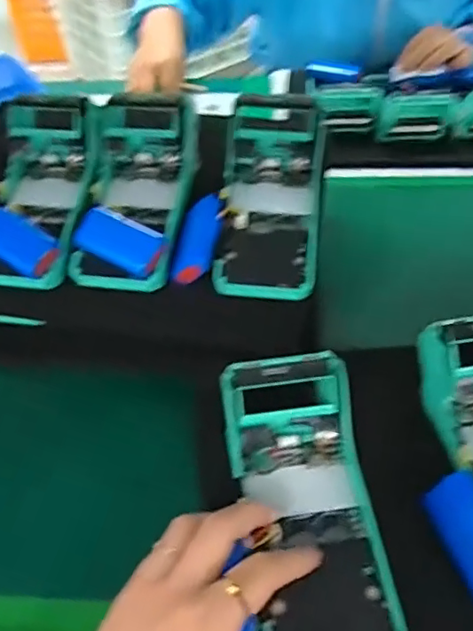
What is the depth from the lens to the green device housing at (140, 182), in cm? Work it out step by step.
Edge pixels: (157, 96), (117, 290)
Actual size parallel to the image plane: about 16.6 cm
Apparent size = sqrt((157 - 117)^2 + (290 - 96)^2) = 198 px
Focal length: about 560 px
Distance from the camera = focal length * actual size / apparent size = 560 * 16.6 / 198 = 46.9 cm
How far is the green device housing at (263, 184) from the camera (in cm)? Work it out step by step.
Edge pixels: (277, 95), (263, 300)
Actual size parallel to the image plane: about 16.5 cm
Apparent size = sqrt((277 - 263)^2 + (300 - 95)^2) = 205 px
Distance from the camera = focal length * actual size / apparent size = 560 * 16.5 / 205 = 45.1 cm
